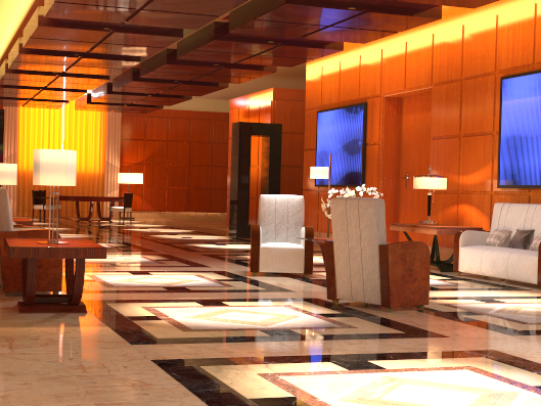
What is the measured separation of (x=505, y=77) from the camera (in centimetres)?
1196

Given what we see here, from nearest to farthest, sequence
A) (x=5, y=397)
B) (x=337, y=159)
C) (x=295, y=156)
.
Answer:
(x=5, y=397) → (x=337, y=159) → (x=295, y=156)

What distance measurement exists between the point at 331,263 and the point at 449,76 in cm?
605

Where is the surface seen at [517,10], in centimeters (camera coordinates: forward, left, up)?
(1185, -316, 246)

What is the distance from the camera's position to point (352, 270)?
7970mm

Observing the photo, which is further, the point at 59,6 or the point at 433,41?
the point at 433,41

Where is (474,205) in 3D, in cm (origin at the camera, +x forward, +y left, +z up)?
(1266, -278, -3)

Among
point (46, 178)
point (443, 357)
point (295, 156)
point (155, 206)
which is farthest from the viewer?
point (155, 206)

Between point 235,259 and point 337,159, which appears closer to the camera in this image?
point 235,259

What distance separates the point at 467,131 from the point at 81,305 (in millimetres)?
7333

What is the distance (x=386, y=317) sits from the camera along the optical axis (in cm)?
741

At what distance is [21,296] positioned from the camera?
7.95 m

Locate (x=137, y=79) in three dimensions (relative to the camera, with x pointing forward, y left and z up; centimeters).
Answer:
(1917, 284, 264)

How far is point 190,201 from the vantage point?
31066 millimetres

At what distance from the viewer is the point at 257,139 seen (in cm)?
2268

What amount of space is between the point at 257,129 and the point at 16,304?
12556 millimetres

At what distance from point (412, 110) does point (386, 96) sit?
51 cm

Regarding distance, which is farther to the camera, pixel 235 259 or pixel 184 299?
pixel 235 259

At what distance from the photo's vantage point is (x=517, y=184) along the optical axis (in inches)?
460

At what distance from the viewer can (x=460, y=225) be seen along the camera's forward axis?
13.0 m

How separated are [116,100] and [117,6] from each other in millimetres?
12272

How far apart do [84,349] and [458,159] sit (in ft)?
28.3

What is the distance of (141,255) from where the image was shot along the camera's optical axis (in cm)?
1346
